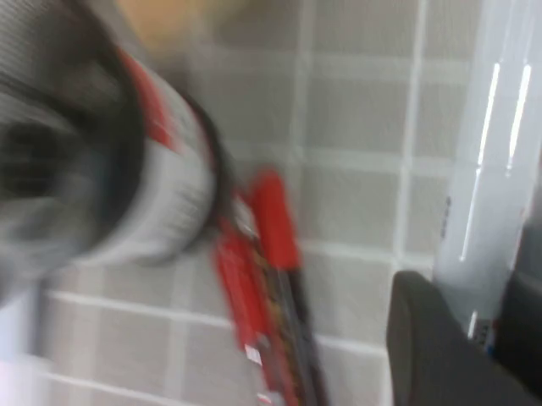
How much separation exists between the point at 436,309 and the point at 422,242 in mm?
134

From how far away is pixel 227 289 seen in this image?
23.2cm

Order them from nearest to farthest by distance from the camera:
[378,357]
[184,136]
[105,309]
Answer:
[184,136] < [378,357] < [105,309]

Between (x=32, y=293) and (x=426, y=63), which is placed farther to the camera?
(x=32, y=293)

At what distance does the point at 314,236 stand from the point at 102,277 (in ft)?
0.356

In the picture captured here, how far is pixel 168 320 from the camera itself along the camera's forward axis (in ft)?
0.812

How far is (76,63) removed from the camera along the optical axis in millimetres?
137

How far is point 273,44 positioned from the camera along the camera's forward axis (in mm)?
239

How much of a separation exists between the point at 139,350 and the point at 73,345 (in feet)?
0.118

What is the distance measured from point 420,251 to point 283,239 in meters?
0.060

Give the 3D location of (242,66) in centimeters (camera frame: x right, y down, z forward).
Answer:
(-1.0, -6.8, 24.2)

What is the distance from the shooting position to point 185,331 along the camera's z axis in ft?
0.804

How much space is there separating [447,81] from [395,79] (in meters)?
0.022

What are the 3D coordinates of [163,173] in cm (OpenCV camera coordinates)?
(-3.2, -1.1, 16.6)

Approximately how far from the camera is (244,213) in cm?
23.5

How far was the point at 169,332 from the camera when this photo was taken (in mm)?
247

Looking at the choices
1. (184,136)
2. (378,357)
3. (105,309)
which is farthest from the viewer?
(105,309)

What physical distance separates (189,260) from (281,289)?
0.049 metres

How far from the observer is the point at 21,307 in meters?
0.264

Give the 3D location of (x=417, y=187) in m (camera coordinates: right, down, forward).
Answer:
(0.067, -0.009, 0.225)

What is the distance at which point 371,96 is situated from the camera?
0.755 ft

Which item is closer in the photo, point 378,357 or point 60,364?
point 378,357

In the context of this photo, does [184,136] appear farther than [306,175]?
No
